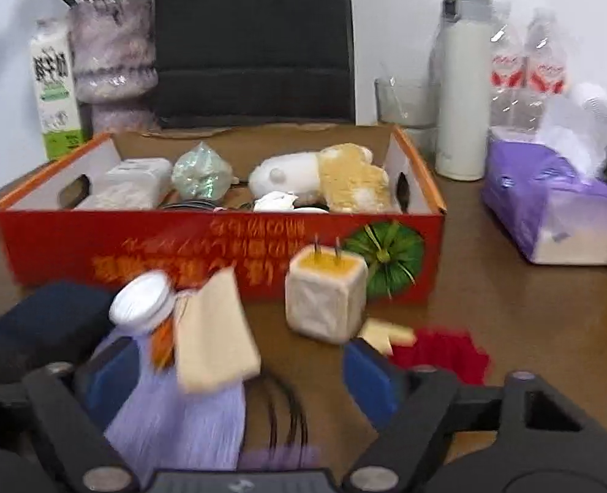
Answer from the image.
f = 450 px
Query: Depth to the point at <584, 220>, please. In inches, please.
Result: About 12.7 inches
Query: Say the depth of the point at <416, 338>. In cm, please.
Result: About 23.1 centimeters
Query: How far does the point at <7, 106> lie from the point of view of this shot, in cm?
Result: About 72.0 centimeters
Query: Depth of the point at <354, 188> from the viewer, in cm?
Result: About 37.9 centimeters
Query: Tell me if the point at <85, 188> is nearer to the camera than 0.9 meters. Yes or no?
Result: Yes
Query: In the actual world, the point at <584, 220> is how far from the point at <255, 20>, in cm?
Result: About 41.5 centimeters
